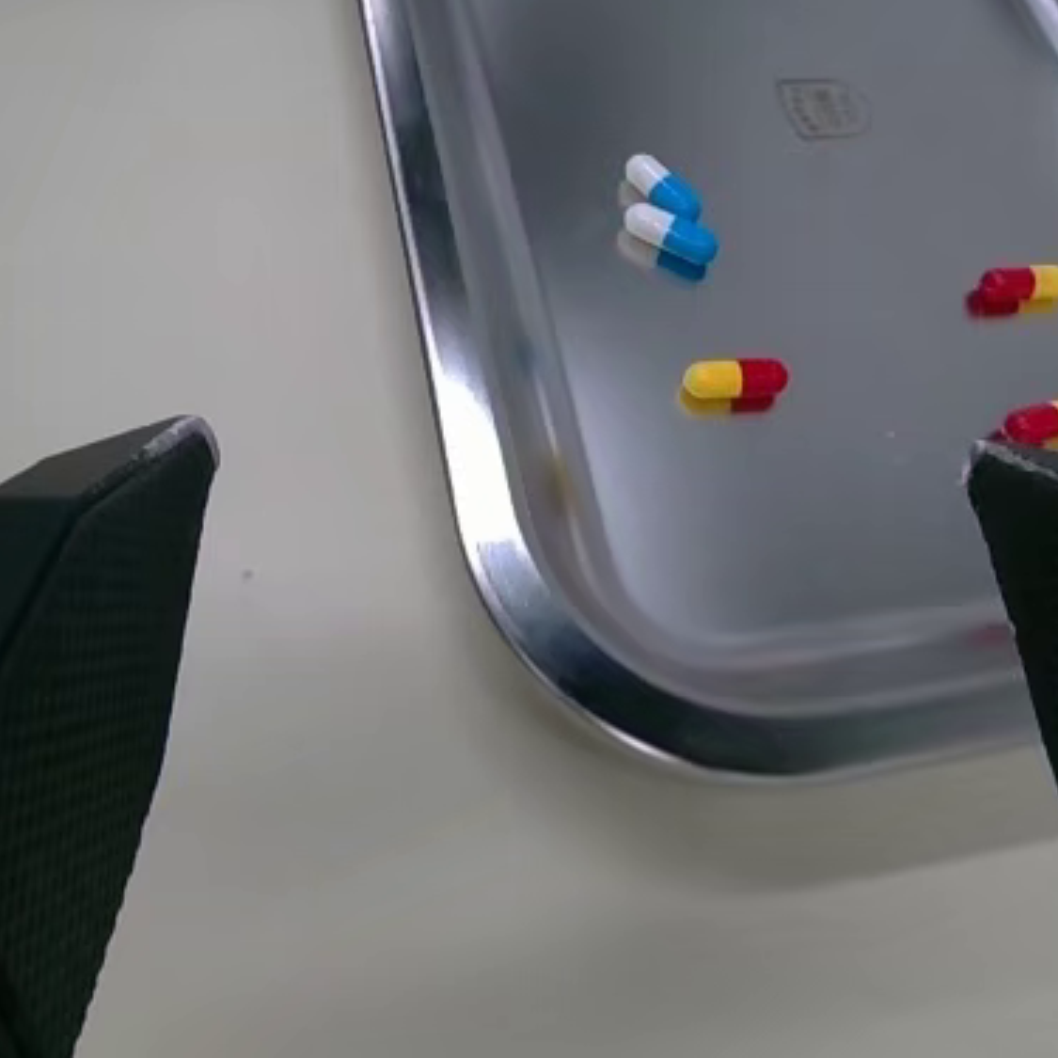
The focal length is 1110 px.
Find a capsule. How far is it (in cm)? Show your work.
Location: (644, 170)
Edge pixels: (628, 161), (697, 215)
Size in pixels = sqrt((697 - 628)^2 + (215 - 161)^2) = 88 px
Actual size ≈ 2.0 cm
Distance from the camera = focal length * actual size / size in pixels = 1110 * 2.0 / 88 = 25.2 cm
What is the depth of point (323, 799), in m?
0.172
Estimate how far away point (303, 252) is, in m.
0.227
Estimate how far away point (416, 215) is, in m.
0.205
